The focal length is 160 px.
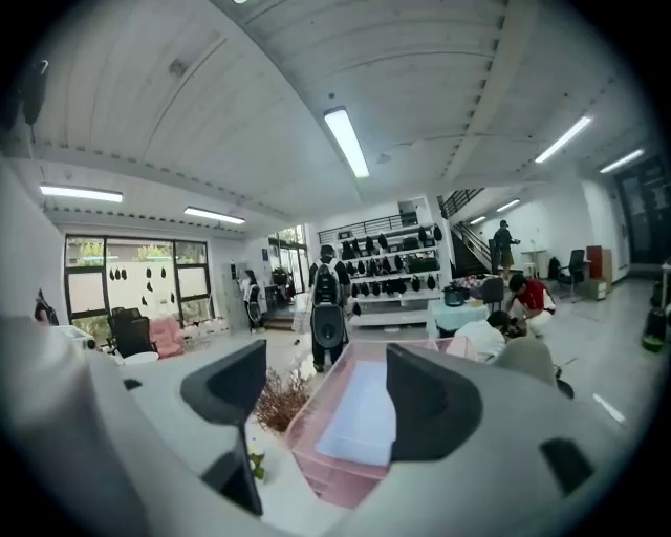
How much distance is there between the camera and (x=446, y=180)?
2.554 meters

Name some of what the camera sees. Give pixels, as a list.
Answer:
- notebook (362,414)

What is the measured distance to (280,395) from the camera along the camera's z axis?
338 mm

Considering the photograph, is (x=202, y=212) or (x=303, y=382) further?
(x=202, y=212)

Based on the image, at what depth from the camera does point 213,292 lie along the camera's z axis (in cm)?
375.4

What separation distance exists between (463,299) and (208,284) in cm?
538.1

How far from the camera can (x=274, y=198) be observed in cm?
292.7

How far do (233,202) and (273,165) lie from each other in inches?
43.53

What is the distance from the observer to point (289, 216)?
3.948 m

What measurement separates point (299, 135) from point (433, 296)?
10.104 feet

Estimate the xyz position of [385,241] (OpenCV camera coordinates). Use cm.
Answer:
(101.2, -47.1, 268.6)

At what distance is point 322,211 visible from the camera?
12.319ft

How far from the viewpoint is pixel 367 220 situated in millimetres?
8213

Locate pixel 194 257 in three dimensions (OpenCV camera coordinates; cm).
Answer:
(-352.8, -28.8, 345.3)

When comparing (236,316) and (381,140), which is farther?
(236,316)

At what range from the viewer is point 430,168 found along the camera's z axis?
90.03 inches

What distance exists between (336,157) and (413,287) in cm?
234.1
